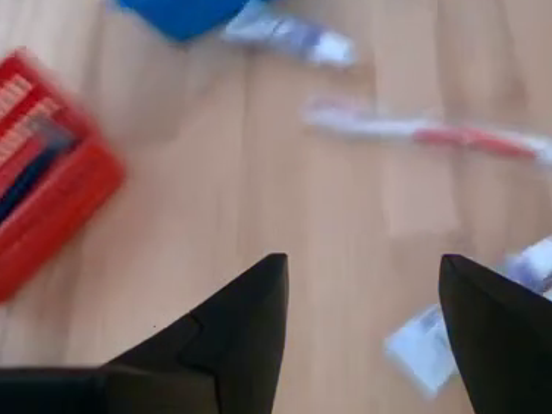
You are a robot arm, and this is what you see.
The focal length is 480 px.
The distance from the camera to the red-and-white toothbrush is 29 cm.
The 3D distance between the small tube at pixel column 288, row 35 and the red-and-white toothbrush at pixel column 439, row 137 comes to 12 cm.
The small tube is at a depth of 32 cm.
